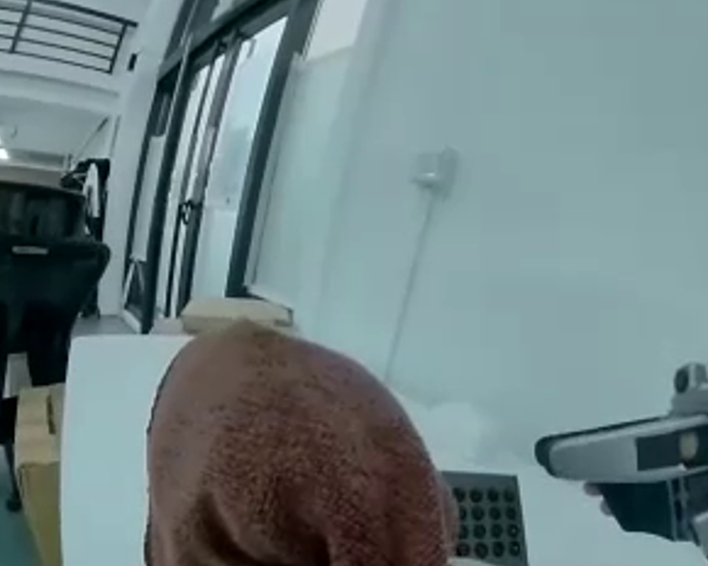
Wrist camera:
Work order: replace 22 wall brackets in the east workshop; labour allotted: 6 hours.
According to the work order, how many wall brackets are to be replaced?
The work order specifies that 22 wall brackets are to be replaced.
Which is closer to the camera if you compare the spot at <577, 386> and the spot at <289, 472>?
The spot at <289, 472>.
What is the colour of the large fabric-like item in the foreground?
Reddish brown
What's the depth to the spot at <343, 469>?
7.6 centimeters.
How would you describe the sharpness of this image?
The image is rather soft and blurry, with little fine detail in the background.
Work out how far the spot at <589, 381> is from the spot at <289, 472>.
63.6 centimeters.
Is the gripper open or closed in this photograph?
It cannot be determined with certainty, as only part of a gripper-like device is visible at the right edge.
